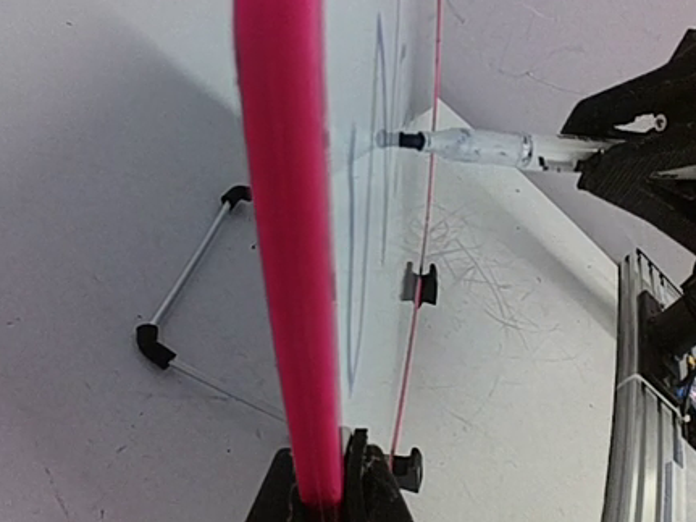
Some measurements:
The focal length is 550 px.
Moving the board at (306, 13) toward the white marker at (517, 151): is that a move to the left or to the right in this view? right
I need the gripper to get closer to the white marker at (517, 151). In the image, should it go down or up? up
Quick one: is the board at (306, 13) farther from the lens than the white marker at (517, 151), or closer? closer
